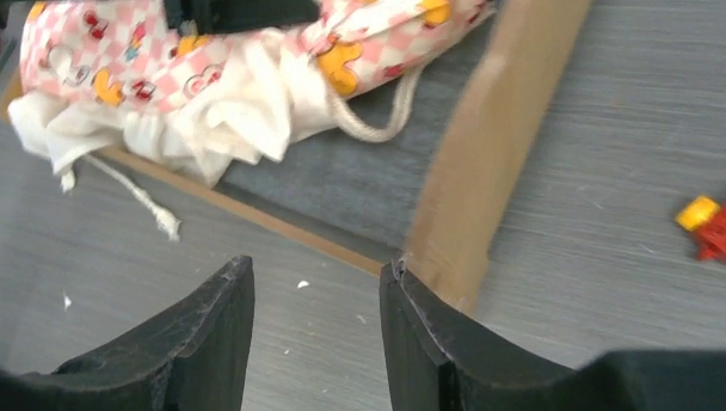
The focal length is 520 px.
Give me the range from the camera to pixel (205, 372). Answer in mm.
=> Its depth is about 84 mm.
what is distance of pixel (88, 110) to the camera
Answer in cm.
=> The camera is 43.6 cm from pixel (88, 110).
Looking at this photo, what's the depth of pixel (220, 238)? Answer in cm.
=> 51.7 cm.
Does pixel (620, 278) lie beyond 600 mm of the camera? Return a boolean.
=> False
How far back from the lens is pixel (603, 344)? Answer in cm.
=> That's 41.1 cm.
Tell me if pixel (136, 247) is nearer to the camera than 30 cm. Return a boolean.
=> False
